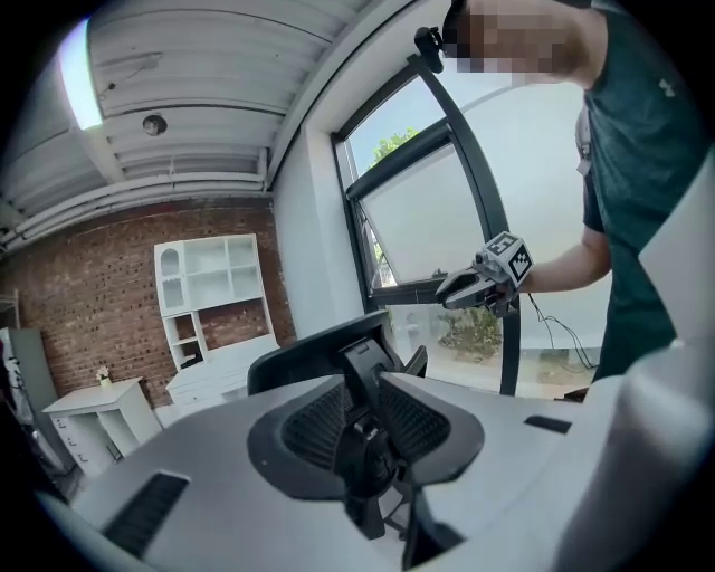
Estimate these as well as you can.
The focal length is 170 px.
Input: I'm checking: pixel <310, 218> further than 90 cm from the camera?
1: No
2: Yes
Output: 2
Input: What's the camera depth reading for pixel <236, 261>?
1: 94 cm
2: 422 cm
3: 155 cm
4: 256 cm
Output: 3
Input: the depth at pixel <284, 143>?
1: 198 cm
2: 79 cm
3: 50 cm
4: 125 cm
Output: 4
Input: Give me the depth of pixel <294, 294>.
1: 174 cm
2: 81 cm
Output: 1
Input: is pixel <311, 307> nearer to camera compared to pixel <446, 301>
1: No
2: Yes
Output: 1
